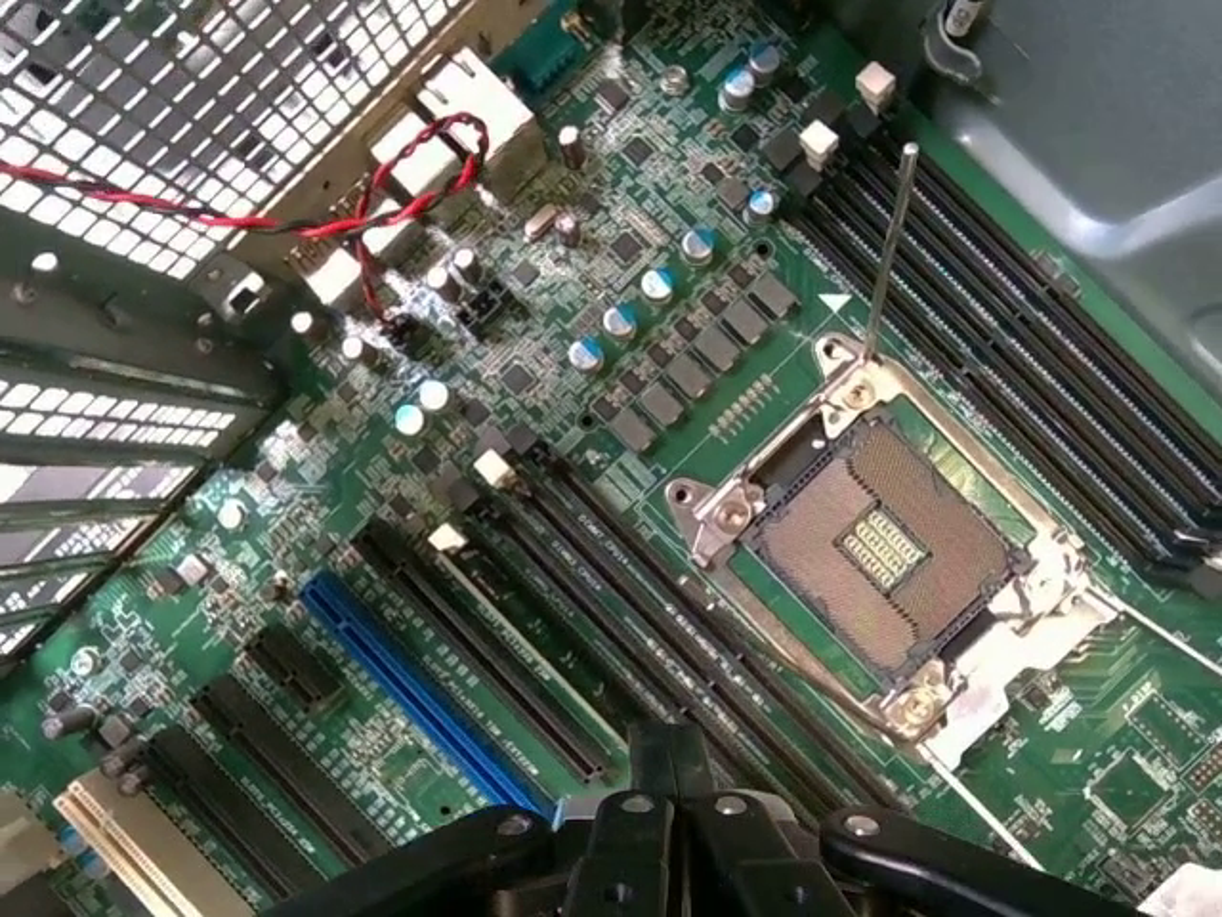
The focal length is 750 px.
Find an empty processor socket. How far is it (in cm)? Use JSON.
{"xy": [886, 562], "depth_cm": 20.2}
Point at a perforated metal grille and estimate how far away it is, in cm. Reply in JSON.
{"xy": [210, 96], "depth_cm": 13.6}
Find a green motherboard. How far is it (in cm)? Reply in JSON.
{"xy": [631, 346], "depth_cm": 20.5}
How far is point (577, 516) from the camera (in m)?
0.20
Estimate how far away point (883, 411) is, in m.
0.20
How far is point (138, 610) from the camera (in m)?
0.21
